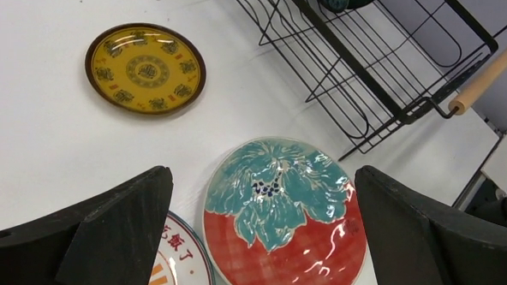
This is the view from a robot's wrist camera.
Is the dish rack located at <375, 86>'s pixel x-coordinate greater than half the image width?
Answer:
Yes.
Suppose the image were accidentally flipped left-to-right. On which side of centre would the dish rack located at <375, 86> then be, right or left?
Answer:
Left.
If this photo were flipped top-to-bottom, on which side of centre would the yellow-brown plate located at <147, 69> be: left or right?
Answer:
Left.
